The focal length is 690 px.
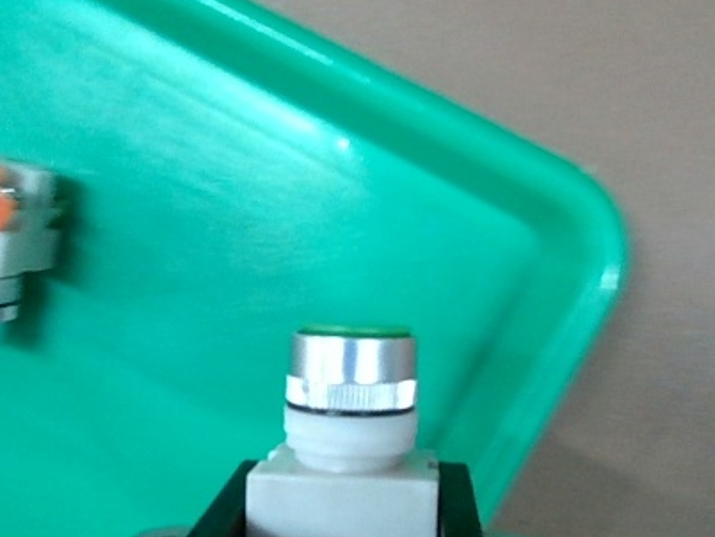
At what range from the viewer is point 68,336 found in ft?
0.814

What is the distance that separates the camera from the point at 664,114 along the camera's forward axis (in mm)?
210

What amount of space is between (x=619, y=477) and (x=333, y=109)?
0.153 meters

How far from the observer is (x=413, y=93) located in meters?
0.196

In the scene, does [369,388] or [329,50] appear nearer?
[369,388]

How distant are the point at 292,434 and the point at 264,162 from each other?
0.376ft

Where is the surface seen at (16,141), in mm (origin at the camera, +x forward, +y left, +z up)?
(243, 117, 44)

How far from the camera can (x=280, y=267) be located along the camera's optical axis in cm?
23.3

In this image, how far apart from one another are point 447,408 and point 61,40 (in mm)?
179

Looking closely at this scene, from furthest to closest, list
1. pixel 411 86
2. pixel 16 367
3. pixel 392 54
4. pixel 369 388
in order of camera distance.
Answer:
pixel 16 367 > pixel 392 54 > pixel 411 86 > pixel 369 388

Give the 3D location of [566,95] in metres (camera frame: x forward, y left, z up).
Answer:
(0.214, -0.066, 0.055)

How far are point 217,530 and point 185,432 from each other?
122 millimetres

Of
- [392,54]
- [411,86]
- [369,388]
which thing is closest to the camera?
[369,388]

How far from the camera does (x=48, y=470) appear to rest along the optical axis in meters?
0.255

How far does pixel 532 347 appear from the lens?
20.7cm

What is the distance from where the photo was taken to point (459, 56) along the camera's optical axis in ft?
0.712

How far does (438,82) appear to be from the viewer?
8.63 inches

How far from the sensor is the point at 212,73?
0.752ft

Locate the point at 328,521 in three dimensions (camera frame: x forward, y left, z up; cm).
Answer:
(13.3, 0.6, -4.9)

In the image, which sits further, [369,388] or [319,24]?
[319,24]

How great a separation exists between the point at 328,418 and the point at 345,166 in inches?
4.37

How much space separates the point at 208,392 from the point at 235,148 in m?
0.084

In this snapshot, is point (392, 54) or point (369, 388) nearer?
point (369, 388)
